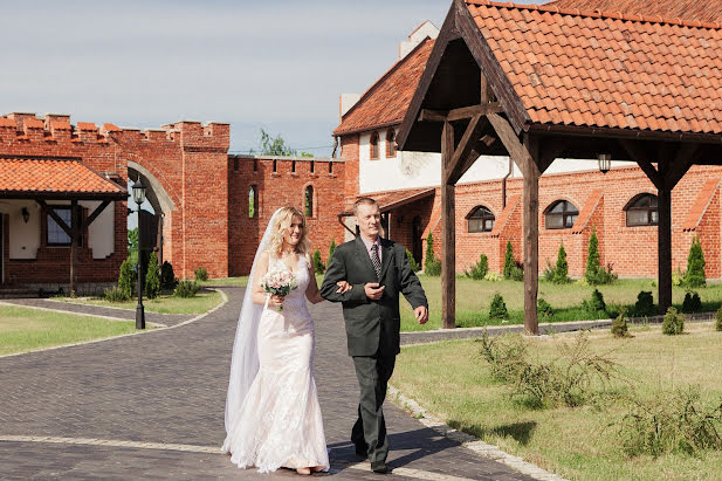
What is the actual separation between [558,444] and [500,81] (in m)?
7.94

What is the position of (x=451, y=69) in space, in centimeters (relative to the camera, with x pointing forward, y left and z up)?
(1627, -154, 291)

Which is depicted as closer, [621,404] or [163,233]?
[621,404]

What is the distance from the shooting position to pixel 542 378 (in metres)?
9.24

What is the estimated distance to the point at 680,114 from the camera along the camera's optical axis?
15.4 metres

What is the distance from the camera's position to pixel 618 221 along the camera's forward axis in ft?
99.1

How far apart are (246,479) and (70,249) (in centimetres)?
2496

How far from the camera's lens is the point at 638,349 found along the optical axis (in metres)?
12.6

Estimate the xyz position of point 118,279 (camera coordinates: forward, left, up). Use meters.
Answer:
(28.50, 7.24, -1.15)

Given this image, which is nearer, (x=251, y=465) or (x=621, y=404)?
(x=251, y=465)

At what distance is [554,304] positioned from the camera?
21.5 m

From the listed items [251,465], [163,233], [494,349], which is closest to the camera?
[251,465]

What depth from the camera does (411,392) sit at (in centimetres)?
997

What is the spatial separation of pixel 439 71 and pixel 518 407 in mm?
8429

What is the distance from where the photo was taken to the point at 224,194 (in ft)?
134

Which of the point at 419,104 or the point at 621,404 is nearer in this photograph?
the point at 621,404

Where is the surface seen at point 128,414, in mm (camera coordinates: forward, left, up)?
(9055, 2211, -1655)

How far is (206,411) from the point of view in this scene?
9.27 meters

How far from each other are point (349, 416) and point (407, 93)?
3421 centimetres

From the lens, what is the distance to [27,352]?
46.9 feet

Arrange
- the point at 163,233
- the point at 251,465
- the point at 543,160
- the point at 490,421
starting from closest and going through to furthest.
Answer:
the point at 251,465, the point at 490,421, the point at 543,160, the point at 163,233

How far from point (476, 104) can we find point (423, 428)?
31.9 ft

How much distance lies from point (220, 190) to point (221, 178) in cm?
50
